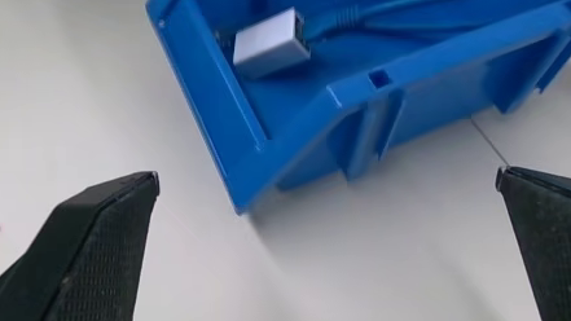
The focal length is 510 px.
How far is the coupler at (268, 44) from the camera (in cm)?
25.0
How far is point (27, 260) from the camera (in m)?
0.067
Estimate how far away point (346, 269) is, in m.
0.216
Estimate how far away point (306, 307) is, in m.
0.210
